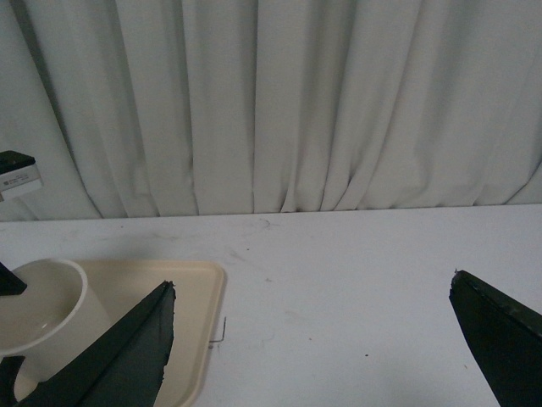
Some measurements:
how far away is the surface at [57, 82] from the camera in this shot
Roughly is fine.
Roughly 45 centimeters from the viewpoint.

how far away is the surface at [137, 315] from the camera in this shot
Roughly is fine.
Roughly 8 centimeters from the viewpoint.

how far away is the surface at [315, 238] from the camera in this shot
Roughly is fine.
Roughly 55 centimeters from the viewpoint.

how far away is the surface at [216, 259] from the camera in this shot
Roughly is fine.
Roughly 51 centimeters from the viewpoint.

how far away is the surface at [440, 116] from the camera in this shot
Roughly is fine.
Roughly 51 centimeters from the viewpoint.

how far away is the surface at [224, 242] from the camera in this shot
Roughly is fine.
Roughly 54 centimeters from the viewpoint.

